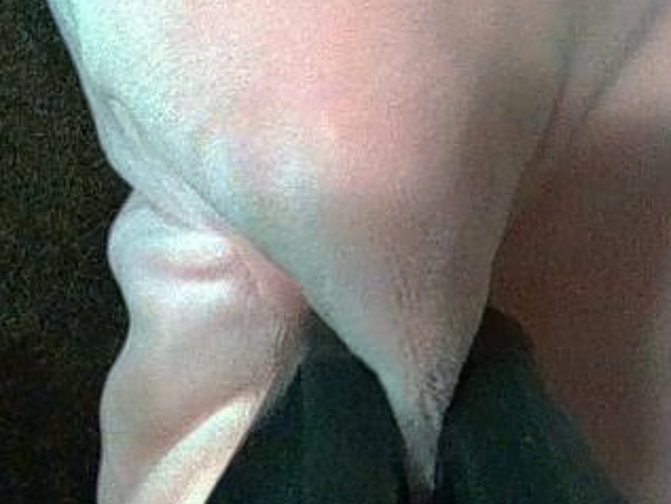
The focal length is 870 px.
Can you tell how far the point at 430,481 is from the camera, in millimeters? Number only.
68
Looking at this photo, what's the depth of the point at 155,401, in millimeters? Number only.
105
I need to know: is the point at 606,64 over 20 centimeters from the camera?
No.
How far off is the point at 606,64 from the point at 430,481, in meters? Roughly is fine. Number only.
0.05
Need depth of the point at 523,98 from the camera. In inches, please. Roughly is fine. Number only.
3
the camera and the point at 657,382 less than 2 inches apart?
No.
